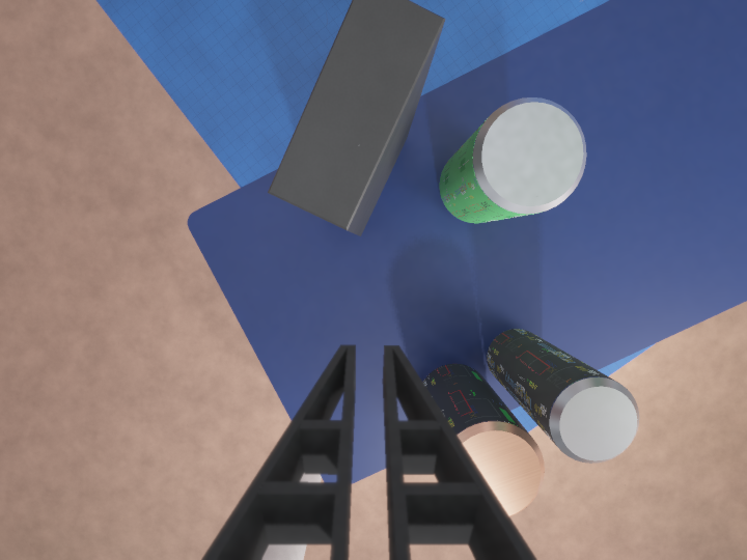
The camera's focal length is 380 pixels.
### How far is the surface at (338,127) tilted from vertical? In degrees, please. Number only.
90

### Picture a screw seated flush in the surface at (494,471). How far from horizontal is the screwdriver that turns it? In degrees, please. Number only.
90

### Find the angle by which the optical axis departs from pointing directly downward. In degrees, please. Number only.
6

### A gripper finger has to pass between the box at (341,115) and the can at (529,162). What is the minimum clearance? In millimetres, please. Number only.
40

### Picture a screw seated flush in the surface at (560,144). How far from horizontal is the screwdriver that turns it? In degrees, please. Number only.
90

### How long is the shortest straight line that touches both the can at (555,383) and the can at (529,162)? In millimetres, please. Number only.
100

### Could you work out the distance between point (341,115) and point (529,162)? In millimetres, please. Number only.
119

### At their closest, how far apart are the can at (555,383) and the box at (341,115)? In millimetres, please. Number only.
152

